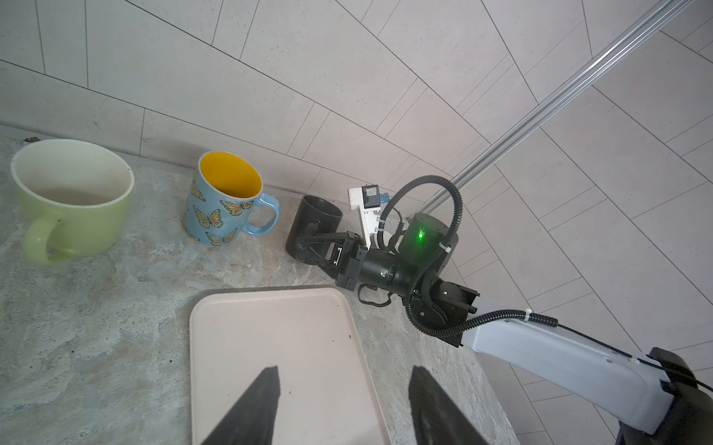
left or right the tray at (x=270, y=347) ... Left.
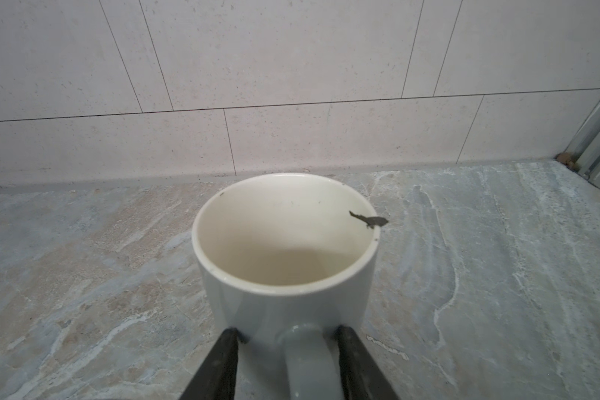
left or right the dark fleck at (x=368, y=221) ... Right.
